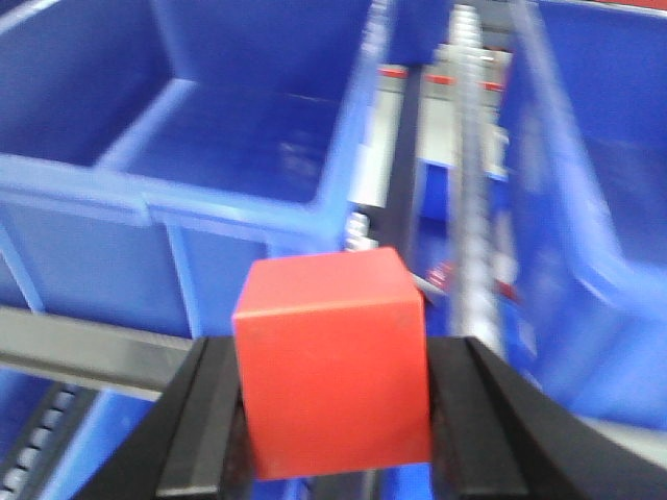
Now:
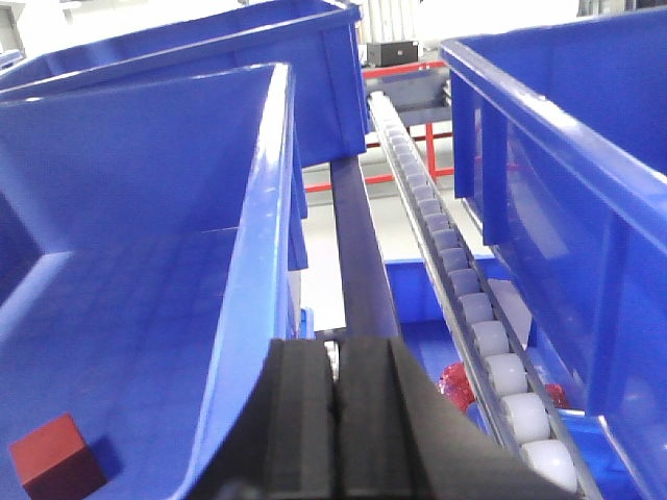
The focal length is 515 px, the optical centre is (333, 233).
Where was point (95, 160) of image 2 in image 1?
[230, 15]
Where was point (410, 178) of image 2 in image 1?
[464, 95]
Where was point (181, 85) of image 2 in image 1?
out of view
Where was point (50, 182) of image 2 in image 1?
[193, 23]
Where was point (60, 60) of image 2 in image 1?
out of view
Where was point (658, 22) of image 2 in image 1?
out of view
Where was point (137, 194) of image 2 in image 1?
[253, 49]
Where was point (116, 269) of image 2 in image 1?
[226, 102]
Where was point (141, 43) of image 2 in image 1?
out of view
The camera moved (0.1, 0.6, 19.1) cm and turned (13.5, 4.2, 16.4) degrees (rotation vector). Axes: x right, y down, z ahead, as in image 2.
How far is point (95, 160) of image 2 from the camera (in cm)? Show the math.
Same point in image 1: (230, 15)
Lens distortion: small
Corrected for the turn = (230, 15) rotated by (-13.5, -4.2, -16.4) degrees = (159, 184)
Shift in x = 159 − 95 = 64 px
Pixels from centre = 159 − 333 = -174 px
Depth = (focal length × move right − pixels from centre × move ahead) ÷ shift = (515 × 0.1 − (-174) × 19.1) ÷ 64 = (51.5 − (-3323.4)) ÷ 64 = 3374.9 ÷ 64 = 52.7 cm
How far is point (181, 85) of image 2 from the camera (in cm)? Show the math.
Same point in image 1: out of view, so can't triangulate
Estimated depth ≈ 49.8 cm
